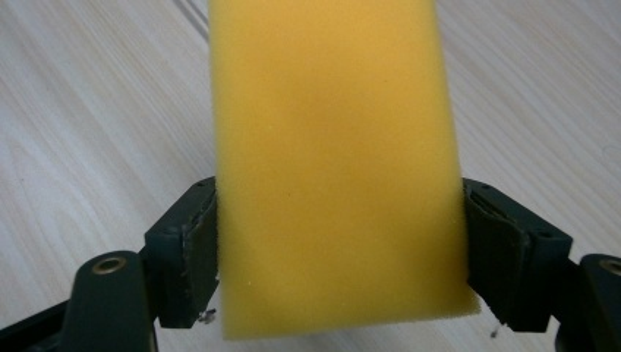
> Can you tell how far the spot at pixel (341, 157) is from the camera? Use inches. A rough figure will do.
Estimated at 3 in.
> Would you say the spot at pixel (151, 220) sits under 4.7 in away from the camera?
no
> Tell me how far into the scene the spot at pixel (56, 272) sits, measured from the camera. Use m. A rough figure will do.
The spot at pixel (56, 272) sits about 0.17 m away.
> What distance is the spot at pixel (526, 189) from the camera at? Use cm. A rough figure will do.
It's roughly 22 cm from the lens.
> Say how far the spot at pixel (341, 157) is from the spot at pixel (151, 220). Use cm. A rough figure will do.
It comes to 14 cm.
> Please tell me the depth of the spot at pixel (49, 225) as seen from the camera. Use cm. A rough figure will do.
17 cm, roughly.
